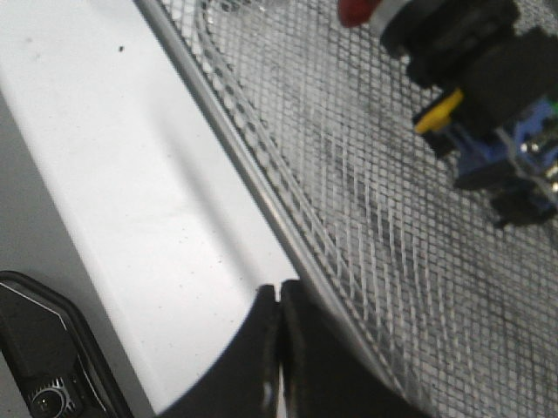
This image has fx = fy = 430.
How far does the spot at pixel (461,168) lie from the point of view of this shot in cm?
Depth: 12.6 cm.
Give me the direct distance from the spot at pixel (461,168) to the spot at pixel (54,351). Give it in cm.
Estimated: 81.4 cm.
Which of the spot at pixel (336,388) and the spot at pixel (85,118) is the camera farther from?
the spot at pixel (85,118)
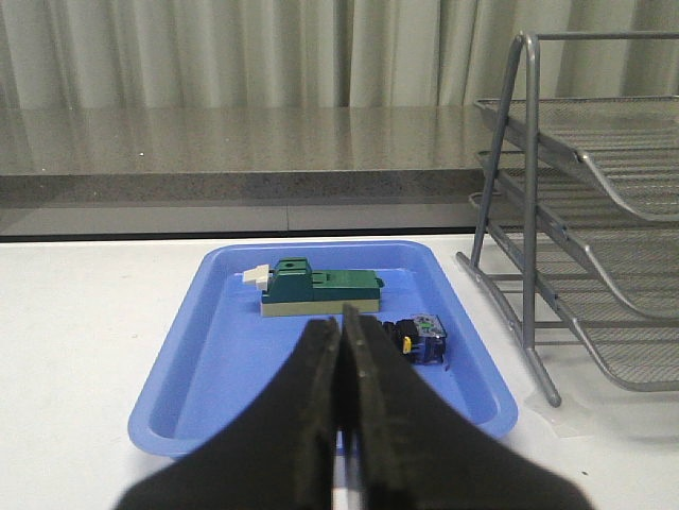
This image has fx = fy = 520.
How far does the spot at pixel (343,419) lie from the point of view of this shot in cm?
Depth: 10.2 cm.
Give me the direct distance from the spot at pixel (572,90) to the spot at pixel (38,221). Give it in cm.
Estimated: 124.0 cm.
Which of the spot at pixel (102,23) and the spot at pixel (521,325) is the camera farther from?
the spot at pixel (102,23)
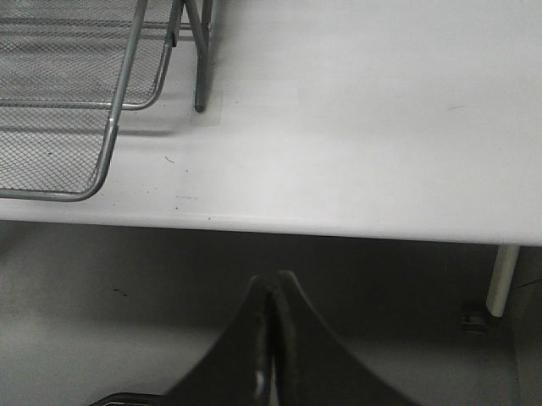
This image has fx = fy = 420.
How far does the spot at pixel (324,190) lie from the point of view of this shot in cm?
Depth: 37.4 cm.
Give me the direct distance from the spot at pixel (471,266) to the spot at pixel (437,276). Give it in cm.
Estimated: 8.0 cm.
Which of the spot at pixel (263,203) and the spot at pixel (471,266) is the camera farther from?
the spot at pixel (471,266)
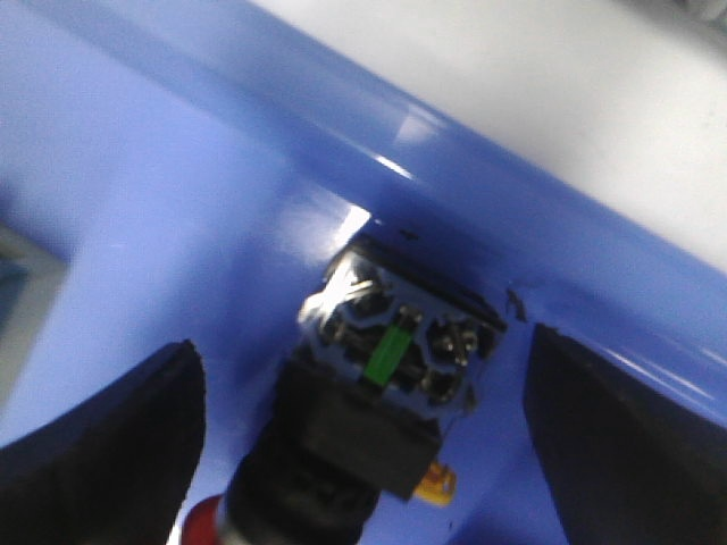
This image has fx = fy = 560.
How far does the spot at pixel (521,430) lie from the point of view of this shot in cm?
Depth: 13.5 cm.
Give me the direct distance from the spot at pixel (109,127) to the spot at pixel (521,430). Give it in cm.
Estimated: 12.4 cm.
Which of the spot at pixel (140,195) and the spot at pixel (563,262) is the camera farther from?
the spot at pixel (140,195)
